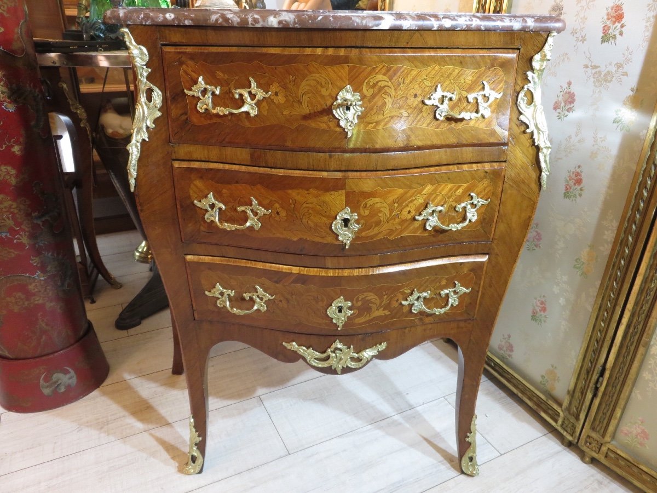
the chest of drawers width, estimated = 569mm
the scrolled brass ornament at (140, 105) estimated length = 211mm
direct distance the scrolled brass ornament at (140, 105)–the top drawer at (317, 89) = 236mm
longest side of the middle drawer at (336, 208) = 449mm
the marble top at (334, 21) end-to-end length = 569mm
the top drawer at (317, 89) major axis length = 448mm
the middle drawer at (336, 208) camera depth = 873mm
